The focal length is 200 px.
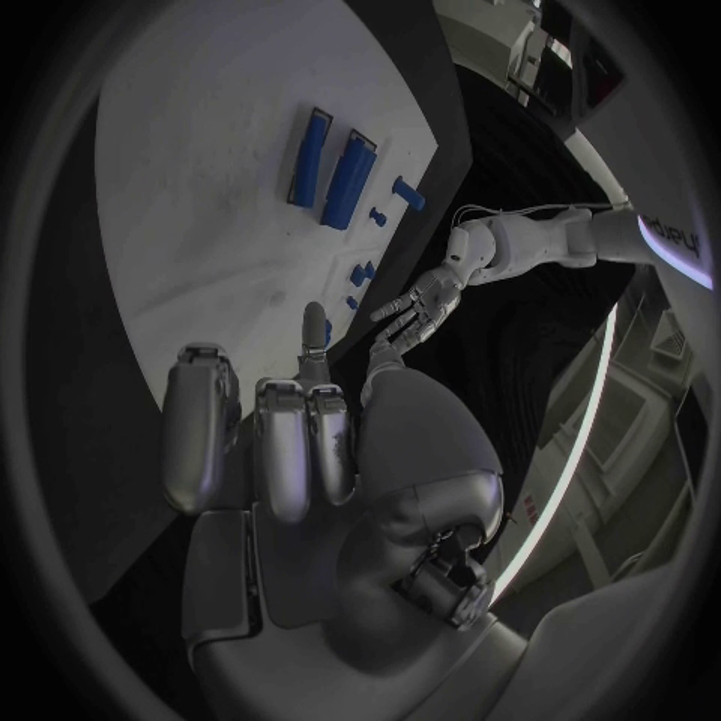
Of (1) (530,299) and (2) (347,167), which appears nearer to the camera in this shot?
(2) (347,167)

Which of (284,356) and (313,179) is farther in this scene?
(284,356)

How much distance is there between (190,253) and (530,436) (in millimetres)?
1648

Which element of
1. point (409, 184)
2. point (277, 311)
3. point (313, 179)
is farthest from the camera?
point (409, 184)

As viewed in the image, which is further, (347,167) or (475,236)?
(475,236)

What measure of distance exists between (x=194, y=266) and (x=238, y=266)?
36mm

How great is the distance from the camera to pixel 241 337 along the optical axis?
0.565ft

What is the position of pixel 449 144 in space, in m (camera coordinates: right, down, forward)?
(0.184, -0.335, 0.285)

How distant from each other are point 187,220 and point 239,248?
4.6 centimetres

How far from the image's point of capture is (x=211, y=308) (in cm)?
12.7

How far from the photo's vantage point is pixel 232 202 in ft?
0.32

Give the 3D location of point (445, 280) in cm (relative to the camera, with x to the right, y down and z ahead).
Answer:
(17.5, -12.3, 36.0)

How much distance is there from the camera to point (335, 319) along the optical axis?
374 millimetres

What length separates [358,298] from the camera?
1.334 feet

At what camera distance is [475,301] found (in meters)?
0.92

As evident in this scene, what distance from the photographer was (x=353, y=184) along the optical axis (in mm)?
135

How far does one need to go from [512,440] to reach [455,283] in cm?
120.1

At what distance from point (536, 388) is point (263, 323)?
4.882 ft

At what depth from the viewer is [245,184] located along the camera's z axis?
0.324 ft

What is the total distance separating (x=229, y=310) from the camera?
14.4 cm

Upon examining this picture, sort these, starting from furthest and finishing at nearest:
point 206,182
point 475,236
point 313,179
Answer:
point 475,236
point 313,179
point 206,182

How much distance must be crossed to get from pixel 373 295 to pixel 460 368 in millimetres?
735

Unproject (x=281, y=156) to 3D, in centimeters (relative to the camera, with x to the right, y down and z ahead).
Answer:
(-5.0, -11.0, 10.6)
